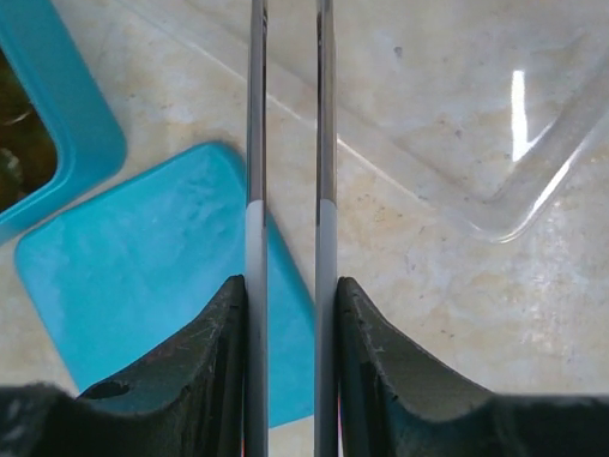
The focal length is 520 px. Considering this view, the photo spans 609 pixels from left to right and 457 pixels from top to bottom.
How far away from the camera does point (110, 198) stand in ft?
1.10

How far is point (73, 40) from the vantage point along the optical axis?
1.072ft

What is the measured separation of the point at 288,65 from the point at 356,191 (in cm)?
8.3

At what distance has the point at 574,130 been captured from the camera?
0.889 ft

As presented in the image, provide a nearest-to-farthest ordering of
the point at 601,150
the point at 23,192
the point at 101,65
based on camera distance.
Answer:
the point at 601,150
the point at 23,192
the point at 101,65

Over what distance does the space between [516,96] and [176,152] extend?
20.3 centimetres

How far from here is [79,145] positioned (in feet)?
0.95

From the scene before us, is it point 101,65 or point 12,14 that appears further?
point 101,65

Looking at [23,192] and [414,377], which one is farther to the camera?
[23,192]

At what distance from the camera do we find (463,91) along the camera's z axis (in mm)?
280

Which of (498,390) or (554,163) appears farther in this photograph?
(498,390)

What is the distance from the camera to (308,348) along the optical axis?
324 millimetres

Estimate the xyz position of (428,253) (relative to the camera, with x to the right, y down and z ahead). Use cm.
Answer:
(7.3, 1.5, 30.4)

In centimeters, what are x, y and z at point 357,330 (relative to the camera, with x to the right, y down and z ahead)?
(1.0, 2.0, 10.1)

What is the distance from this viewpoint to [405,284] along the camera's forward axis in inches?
12.24

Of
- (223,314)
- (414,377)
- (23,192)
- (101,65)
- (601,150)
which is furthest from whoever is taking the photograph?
(101,65)

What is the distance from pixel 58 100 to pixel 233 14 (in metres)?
0.11

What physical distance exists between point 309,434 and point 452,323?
12.3cm

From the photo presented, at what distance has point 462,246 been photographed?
0.979ft

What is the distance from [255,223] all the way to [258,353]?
1.43 inches

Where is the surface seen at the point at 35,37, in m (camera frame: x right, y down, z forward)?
(-0.155, -0.110, 0.295)

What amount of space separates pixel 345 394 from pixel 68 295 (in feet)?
0.99

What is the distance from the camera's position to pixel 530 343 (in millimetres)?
301
